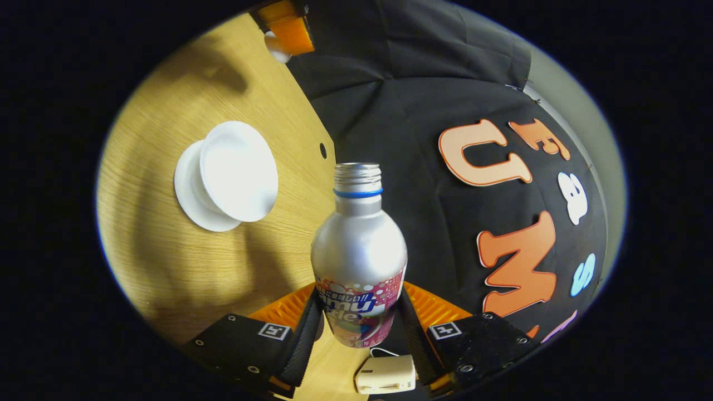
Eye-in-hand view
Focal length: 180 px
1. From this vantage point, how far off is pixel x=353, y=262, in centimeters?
around 8.7 cm
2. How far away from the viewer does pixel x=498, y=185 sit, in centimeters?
around 43.3 cm
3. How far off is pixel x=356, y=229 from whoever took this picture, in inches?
around 3.7 in
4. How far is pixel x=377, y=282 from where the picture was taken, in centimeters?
around 8.9 cm
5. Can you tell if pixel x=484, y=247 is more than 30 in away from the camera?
no
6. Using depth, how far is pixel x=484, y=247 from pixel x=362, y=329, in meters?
around 0.470 m
